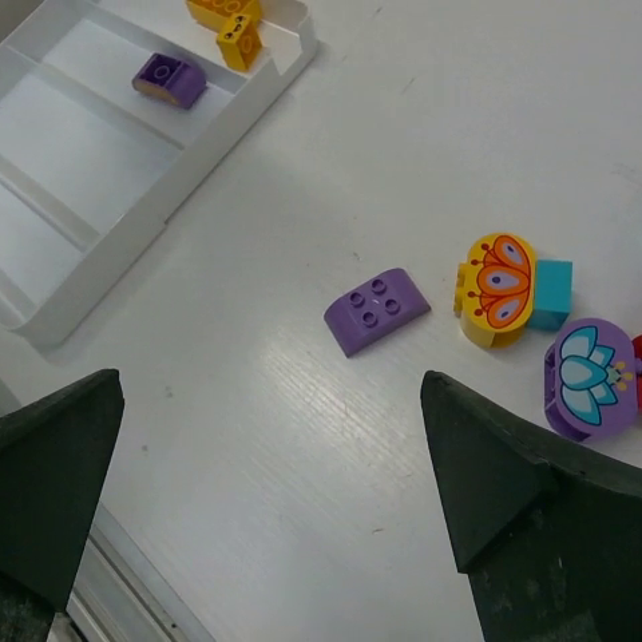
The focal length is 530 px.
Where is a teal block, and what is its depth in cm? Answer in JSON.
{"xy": [553, 290], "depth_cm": 29.3}
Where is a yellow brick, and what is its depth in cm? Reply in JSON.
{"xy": [238, 39], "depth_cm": 42.5}
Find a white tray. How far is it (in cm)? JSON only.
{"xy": [42, 173], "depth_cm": 46.8}
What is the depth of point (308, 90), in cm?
43.0
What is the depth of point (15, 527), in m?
0.09
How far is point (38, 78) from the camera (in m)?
0.52
